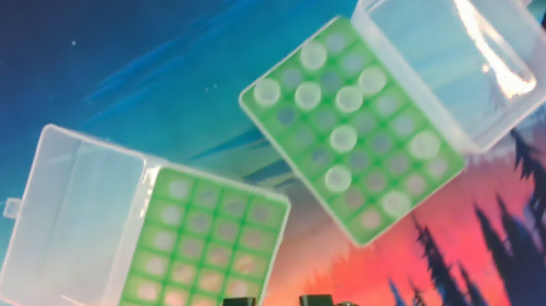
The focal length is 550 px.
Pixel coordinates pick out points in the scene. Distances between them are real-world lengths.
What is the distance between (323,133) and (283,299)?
194 mm

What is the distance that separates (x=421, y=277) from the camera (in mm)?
468

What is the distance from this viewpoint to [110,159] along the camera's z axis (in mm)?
479

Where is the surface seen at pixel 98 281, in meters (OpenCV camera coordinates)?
(-0.151, 0.111, 0.476)

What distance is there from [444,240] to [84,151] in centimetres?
32.1

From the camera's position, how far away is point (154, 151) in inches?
18.81

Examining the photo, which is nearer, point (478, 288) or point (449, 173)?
point (449, 173)

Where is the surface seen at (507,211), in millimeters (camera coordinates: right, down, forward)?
(202, 50, 466)

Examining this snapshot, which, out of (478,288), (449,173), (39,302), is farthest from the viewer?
(478,288)

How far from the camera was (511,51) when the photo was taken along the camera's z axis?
1.529 ft

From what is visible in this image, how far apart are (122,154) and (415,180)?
261mm

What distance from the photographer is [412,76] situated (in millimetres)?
344

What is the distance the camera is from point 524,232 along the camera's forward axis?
1.526ft

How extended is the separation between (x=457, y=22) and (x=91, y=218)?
357mm

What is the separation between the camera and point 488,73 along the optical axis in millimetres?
466

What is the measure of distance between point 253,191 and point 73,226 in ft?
0.703

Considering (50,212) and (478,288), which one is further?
(478,288)

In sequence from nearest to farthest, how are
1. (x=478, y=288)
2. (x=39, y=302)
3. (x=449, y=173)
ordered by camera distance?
(x=449, y=173) < (x=39, y=302) < (x=478, y=288)

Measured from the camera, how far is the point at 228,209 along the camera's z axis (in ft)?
1.120

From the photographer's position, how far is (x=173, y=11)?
0.478 m

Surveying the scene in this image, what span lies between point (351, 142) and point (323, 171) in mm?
26

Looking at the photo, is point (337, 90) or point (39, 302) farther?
point (39, 302)

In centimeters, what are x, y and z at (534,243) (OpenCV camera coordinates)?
(22.4, 7.8, 46.5)
